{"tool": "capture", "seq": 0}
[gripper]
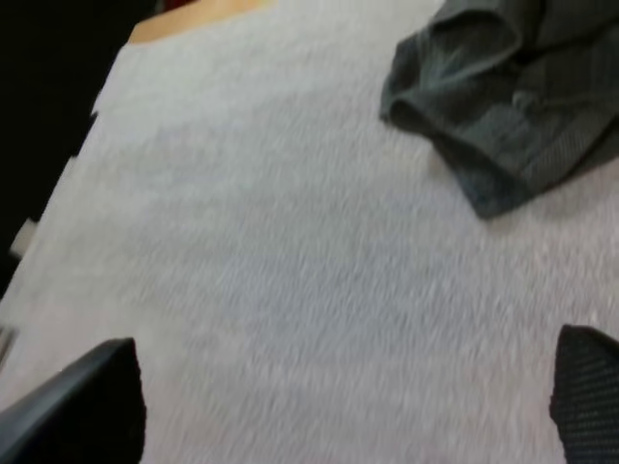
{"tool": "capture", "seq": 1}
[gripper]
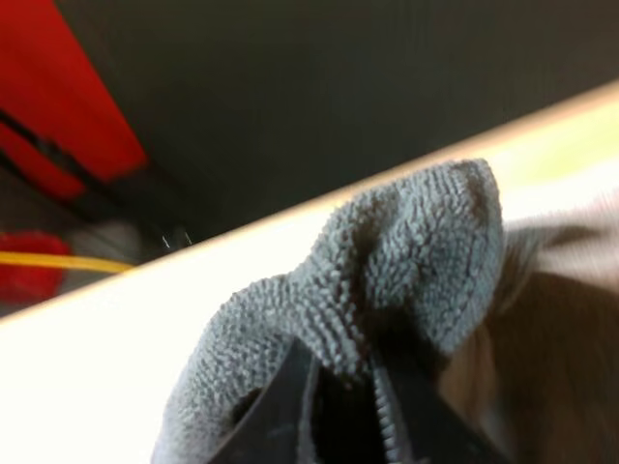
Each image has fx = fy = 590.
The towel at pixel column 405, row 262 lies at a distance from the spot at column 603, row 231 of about 25.5 cm.
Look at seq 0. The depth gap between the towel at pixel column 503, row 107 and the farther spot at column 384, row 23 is 16.3 cm.
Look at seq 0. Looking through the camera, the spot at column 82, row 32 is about 94.4 cm away.
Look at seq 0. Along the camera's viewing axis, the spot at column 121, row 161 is 74.3 cm out.
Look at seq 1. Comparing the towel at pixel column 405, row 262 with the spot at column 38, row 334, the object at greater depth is the spot at column 38, row 334.
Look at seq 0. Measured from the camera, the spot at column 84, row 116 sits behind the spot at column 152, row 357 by 34.7 cm.
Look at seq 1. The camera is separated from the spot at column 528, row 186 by 36.8 cm.
